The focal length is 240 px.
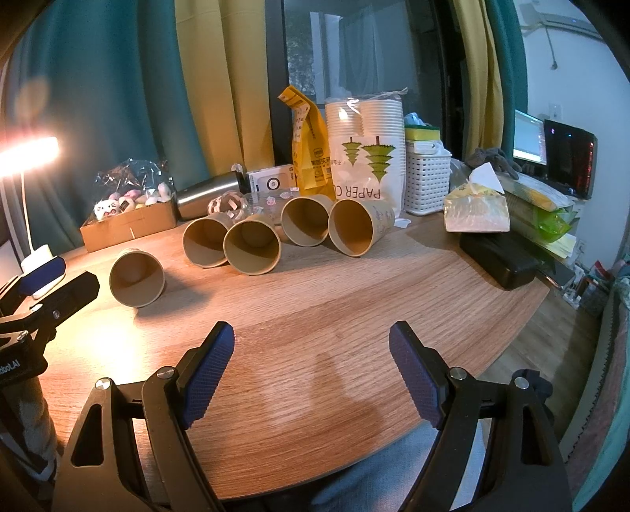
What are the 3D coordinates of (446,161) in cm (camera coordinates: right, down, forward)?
(25.4, -18.3, 38.2)

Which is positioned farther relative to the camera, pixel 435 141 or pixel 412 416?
pixel 435 141

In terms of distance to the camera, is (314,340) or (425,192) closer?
(314,340)

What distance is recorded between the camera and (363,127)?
1.174 feet

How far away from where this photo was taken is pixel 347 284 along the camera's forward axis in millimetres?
270

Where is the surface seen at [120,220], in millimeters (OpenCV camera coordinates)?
(-428, -84, 414)

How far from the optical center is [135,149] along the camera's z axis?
0.447m

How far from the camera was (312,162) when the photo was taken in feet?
1.555

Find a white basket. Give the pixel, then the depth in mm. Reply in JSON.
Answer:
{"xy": [427, 182], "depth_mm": 388}

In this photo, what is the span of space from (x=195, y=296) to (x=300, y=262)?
142 mm

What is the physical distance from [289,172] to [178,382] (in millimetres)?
581

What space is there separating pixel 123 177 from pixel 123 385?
584 millimetres

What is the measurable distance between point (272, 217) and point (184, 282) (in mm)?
180

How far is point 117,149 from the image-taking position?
0.411m

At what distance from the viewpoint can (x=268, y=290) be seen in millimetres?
272

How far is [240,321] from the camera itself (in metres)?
0.229

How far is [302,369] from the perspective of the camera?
0.178m

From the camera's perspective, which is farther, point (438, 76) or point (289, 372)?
point (438, 76)
